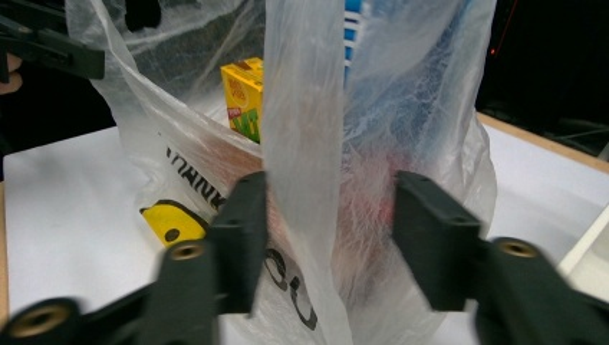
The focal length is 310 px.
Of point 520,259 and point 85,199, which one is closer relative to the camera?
point 520,259

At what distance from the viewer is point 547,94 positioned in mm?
1465

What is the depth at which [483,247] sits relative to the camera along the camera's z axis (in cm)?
6.9

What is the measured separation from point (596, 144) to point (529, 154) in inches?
63.59

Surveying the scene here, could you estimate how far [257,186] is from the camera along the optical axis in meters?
0.089

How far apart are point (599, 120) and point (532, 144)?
170.4 centimetres

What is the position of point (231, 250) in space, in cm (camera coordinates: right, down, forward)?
(-1.6, 1.8, 7.1)

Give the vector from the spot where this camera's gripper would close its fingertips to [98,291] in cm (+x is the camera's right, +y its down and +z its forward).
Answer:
(-15.7, 7.9, 11.1)

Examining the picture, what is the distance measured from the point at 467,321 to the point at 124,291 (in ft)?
0.787

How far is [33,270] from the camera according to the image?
0.237 metres

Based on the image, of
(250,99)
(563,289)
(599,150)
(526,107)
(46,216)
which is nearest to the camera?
(563,289)

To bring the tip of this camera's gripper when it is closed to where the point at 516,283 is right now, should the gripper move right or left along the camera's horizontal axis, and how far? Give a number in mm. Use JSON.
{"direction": "right", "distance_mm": 29}

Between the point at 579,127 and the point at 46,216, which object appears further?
the point at 579,127

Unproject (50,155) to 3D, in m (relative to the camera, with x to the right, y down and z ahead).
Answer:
(-0.286, -0.019, 0.350)

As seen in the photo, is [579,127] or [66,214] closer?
[66,214]

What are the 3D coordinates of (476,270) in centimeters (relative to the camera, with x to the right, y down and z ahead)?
(3.9, 2.2, 7.1)

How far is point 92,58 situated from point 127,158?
0.150m

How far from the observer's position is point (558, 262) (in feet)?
0.798

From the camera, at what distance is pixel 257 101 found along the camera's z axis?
0.811 feet

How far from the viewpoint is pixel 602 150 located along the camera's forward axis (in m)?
1.452

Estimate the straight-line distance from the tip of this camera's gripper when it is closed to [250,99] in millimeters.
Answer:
165

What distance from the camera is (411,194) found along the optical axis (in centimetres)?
8.5

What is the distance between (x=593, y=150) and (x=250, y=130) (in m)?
1.854

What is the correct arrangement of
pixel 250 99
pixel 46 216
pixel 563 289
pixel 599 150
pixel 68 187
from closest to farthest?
pixel 563 289 → pixel 250 99 → pixel 46 216 → pixel 68 187 → pixel 599 150

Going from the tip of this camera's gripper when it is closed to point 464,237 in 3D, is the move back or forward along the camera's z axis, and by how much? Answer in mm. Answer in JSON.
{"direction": "back", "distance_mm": 42}

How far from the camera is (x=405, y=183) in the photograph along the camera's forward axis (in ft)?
0.295
